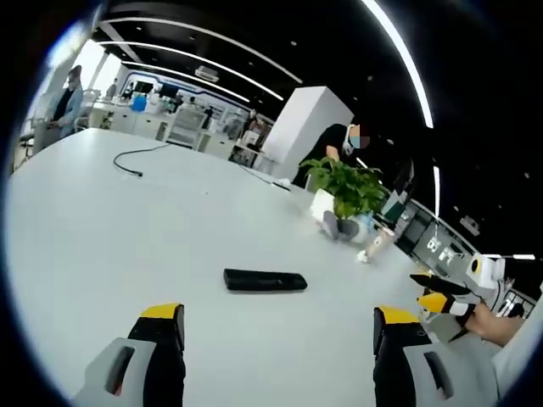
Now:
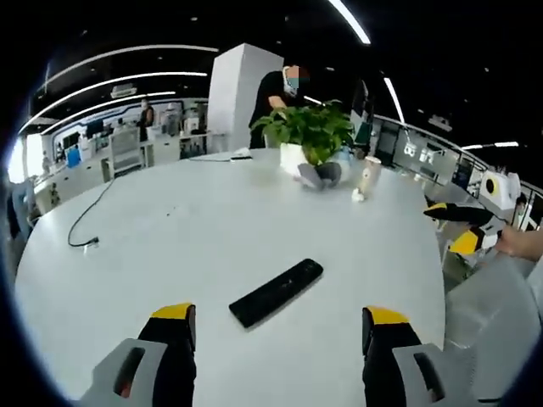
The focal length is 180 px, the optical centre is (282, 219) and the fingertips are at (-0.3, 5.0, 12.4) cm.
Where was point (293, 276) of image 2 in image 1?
[283, 279]
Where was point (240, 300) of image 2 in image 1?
[236, 270]
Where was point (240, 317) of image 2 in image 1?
[230, 281]
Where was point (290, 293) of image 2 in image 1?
[275, 287]
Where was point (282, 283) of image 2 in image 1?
[273, 279]
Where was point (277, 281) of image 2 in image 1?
[270, 275]
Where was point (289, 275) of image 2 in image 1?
[281, 276]
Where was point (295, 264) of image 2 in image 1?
[288, 272]
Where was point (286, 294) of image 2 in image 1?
[272, 286]
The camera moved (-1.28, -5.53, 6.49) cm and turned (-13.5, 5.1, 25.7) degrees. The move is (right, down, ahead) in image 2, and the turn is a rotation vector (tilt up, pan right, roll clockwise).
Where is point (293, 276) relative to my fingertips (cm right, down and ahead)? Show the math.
Match in image 1: (283, 279)
Lens distortion: small
With the camera's turn undone = (283, 279) rotated by (13.5, -5.1, -25.7) degrees = (283, 233)
Parallax in y = 233 - 276 = -43 px
Pixels from centre = 233 - 219 = 14 px
Depth = (focal length * move down - pixels from centre * move ahead) / parallax = (180 * (-5.53) - 14 * 6.49) / (-43) = (-995.4 - 90.86) / (-43) = -1086.26 / (-43) = 25.3 cm
Right of the camera ~ 1.7 cm
Down from the camera ~ 8.4 cm
From the fingertips = (right, down, depth) - fingertips = (1.7, 8.4, 25.3) - (-0.3, 5.0, 12.4) = (2.0, 3.4, 12.9) cm
Would closing now pinch that exact spot? no
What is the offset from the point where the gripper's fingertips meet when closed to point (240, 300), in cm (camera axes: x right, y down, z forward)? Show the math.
Match in image 1: (236, 270)
Lens distortion: too large to triangulate
Depth ~ 20.4 cm
Right of the camera ~ -5.2 cm
Down from the camera ~ 10.1 cm
From the fingertips = (right, down, depth) - fingertips = (-5.2, 10.1, 20.4) - (-0.3, 5.0, 12.4) = (-4.9, 5.1, 8.0) cm
Would closing now pinch that exact spot? no
